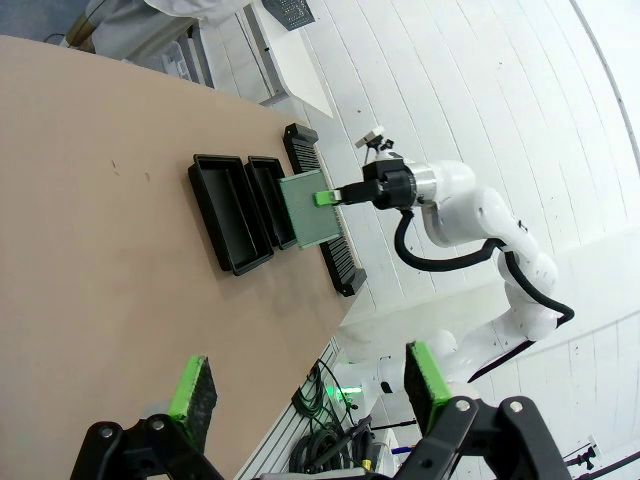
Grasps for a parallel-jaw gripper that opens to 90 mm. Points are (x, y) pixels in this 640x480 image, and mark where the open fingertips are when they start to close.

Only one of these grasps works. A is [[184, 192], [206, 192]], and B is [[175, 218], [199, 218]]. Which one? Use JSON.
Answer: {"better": "A", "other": "misses"}

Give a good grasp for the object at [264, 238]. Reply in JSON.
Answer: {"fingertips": [[244, 256], [252, 275]]}

